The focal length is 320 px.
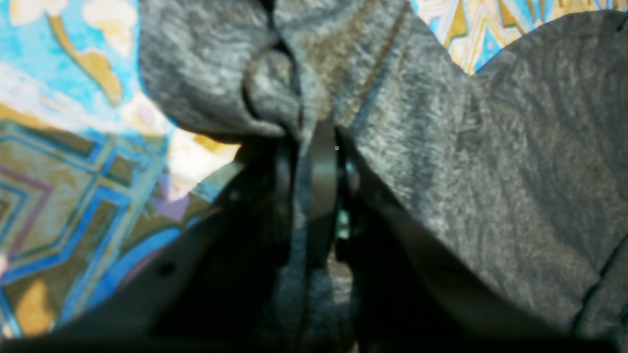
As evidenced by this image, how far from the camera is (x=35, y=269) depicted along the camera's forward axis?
0.09 metres

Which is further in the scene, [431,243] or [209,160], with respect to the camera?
[209,160]

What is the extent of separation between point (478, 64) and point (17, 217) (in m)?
0.23

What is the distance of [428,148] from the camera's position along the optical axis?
0.14 meters

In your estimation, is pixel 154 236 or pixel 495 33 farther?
pixel 495 33

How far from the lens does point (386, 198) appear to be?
0.09 m

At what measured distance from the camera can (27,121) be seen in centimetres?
8.3

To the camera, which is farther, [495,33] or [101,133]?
[495,33]

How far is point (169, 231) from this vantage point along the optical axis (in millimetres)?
101

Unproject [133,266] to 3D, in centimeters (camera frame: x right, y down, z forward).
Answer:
(-5.4, 2.7, 9.6)

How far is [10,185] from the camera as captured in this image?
8.2cm

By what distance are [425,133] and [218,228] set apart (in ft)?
0.33

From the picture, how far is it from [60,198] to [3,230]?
1.4cm

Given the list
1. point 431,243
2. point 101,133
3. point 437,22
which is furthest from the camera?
point 437,22

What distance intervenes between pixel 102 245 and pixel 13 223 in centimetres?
2.1

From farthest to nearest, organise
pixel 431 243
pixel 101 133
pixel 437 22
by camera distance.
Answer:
pixel 437 22 → pixel 101 133 → pixel 431 243

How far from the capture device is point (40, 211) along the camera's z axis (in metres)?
0.09

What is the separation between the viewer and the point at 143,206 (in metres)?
0.10

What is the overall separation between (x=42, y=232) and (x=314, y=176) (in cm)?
7.6

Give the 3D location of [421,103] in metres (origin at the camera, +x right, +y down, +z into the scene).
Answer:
(0.047, -0.032, 0.138)

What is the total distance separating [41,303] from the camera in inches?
3.40

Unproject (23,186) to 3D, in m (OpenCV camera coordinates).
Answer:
(-0.076, 0.003, 0.083)
